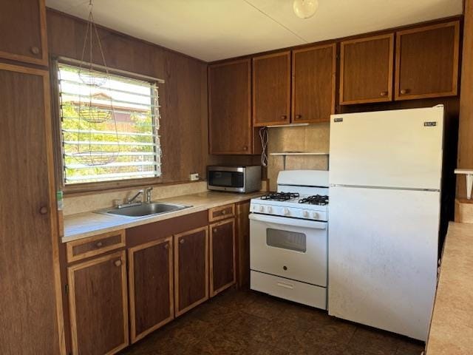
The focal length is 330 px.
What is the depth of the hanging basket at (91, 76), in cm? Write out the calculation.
Endpoints: (78, 74), (108, 79)
Physical size ≈ 22.9 cm
Size in the image = √((108 - 78)² + (79 - 74)²) = 30 px
Distance from the camera = focal length · physical size / size in the image = 330 · 22.9 / 30 = 251.9 cm
